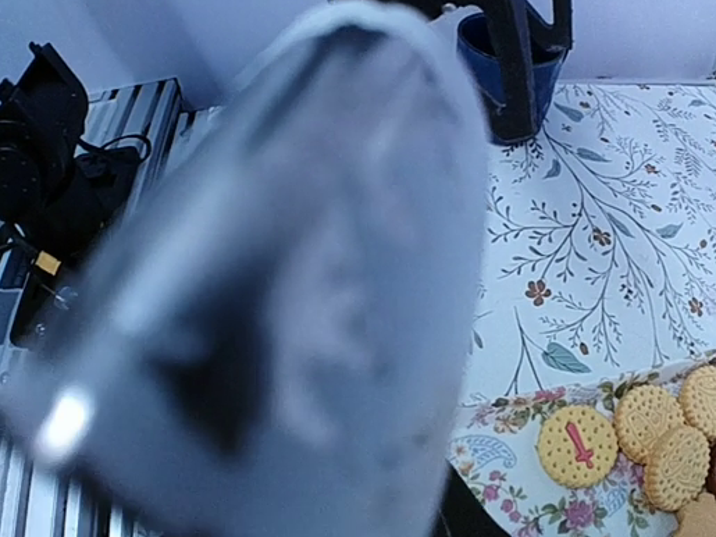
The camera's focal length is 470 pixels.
(1) If I want to set a napkin beside the dark blue cup on the side away from the brown cookie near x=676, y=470, which side of the dark blue cup is that in the image, left or right?
Solution: Left
(2) A caption banner slides in from one edge of the photo. From which edge, bottom or top, must it come to cover the dark blue cup before the brown cookie?
Solution: Top
(3) Would the brown cookie lead if the dark blue cup and the brown cookie got reeled in toward the camera together?
Solution: Yes
(4) After a left-right flip of the picture, where would the dark blue cup sit relative to the brown cookie: left or right?
Solution: Right
